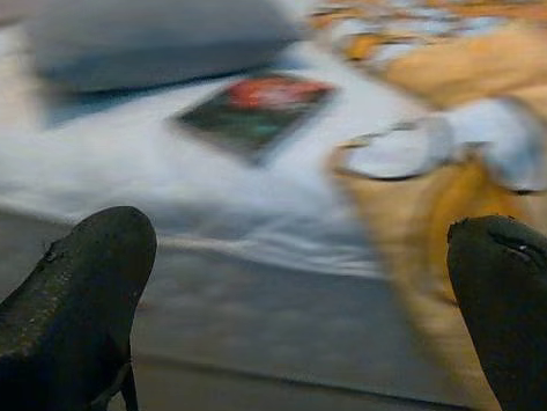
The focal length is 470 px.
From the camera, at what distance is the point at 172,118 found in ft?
1.929

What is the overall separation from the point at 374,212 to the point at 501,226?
372 mm

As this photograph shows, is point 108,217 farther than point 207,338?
No

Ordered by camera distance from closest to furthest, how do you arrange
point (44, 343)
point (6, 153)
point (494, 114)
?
point (44, 343), point (494, 114), point (6, 153)

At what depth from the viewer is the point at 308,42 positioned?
82.7cm

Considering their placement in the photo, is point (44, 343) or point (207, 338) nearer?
point (44, 343)

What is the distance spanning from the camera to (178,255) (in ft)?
1.742

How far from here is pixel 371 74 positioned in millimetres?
699

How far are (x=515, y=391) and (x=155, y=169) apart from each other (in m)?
0.498

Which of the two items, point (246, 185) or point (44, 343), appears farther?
point (246, 185)

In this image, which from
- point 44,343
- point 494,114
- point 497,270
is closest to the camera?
point 44,343

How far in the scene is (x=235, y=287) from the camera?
535mm

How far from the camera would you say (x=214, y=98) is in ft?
2.040

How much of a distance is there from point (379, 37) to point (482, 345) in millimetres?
747

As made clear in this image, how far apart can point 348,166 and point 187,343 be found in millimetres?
312

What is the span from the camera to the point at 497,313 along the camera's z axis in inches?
3.26

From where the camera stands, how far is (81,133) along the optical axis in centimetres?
58.1

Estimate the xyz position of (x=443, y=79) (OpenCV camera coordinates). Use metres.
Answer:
(0.206, -0.153, 0.574)

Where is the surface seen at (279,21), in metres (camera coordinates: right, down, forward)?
(0.009, -0.270, 0.690)

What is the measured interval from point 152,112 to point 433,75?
0.360 m

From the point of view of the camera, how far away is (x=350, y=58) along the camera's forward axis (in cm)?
74.6

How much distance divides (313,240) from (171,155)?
0.636 ft

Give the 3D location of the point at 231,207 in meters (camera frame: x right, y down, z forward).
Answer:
(-0.045, 0.003, 0.513)
